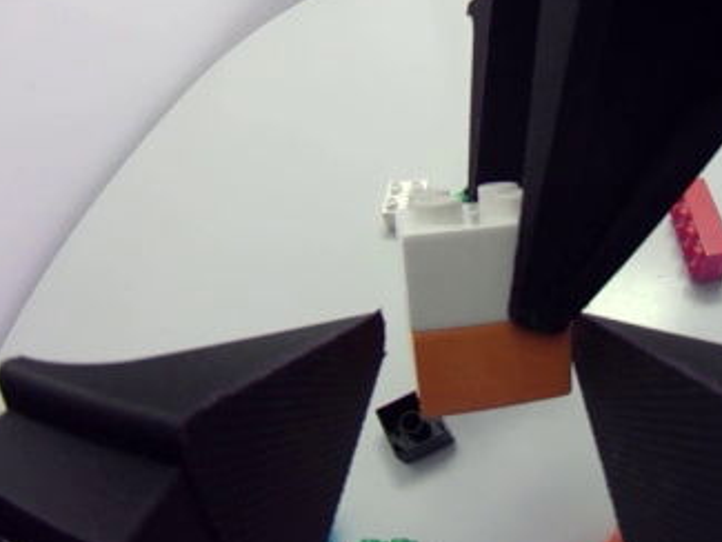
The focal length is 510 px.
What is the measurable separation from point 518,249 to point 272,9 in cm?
82.5

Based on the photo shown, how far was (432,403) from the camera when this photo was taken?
9.5 centimetres

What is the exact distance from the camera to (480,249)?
0.289 feet

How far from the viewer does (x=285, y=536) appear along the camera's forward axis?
0.080 metres

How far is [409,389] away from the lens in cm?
30.0

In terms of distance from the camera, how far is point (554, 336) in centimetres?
9.2

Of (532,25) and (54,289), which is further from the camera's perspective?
(54,289)

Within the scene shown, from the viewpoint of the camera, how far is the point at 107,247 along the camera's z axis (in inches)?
19.35

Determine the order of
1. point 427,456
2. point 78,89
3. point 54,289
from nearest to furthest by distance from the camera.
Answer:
point 427,456 → point 54,289 → point 78,89

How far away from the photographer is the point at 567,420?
0.255 meters

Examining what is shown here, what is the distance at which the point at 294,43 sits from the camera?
0.621m

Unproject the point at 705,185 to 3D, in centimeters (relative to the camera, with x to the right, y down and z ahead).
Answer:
(21.9, -4.9, 26.5)

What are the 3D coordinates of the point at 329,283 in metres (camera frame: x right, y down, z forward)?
(-0.023, 0.009, 0.368)

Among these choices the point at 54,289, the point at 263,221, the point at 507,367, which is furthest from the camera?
the point at 54,289

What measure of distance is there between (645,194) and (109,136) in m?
0.654

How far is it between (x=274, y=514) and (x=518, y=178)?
93 mm

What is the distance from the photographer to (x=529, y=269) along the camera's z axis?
0.082m

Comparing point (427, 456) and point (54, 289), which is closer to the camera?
point (427, 456)

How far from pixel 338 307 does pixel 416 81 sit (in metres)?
0.258

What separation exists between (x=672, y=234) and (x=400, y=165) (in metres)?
0.223

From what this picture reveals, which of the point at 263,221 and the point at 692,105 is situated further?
the point at 263,221

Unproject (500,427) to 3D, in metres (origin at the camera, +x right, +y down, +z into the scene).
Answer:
(0.074, 0.090, 0.267)

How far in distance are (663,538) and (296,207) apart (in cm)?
38.4
